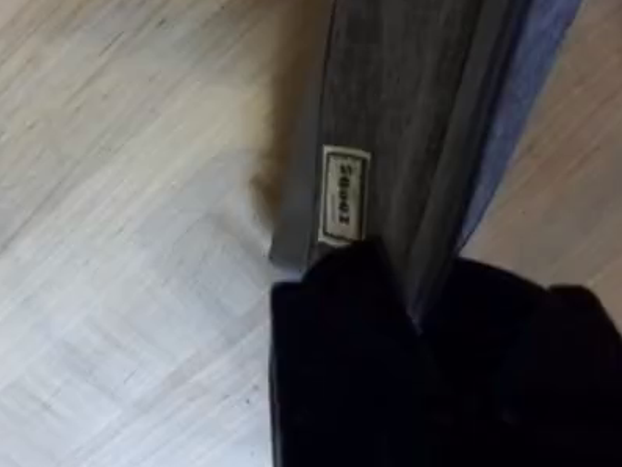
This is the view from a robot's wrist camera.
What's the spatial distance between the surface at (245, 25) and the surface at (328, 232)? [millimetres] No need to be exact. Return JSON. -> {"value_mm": 92}
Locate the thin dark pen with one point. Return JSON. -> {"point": null}
